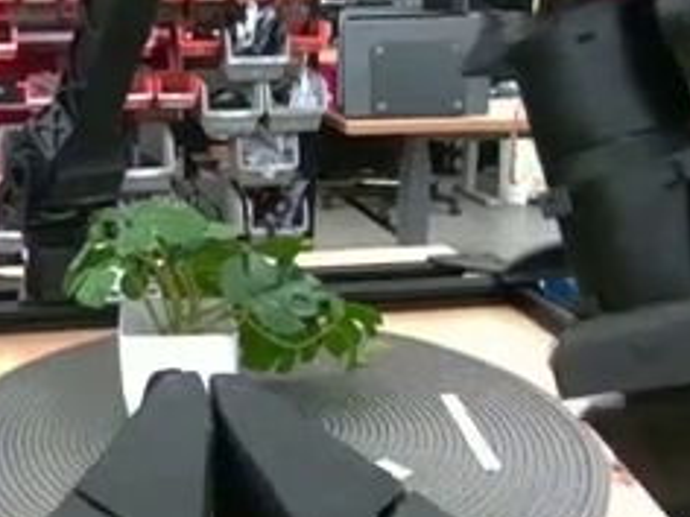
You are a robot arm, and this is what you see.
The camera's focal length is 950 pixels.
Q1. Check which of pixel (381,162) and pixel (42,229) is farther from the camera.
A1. pixel (381,162)

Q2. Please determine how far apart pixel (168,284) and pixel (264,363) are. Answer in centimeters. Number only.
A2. 10.0

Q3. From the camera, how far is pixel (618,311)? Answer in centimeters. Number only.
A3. 34.0

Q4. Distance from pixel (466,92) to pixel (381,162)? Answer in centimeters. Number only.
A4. 48.7

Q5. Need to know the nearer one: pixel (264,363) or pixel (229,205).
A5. pixel (264,363)

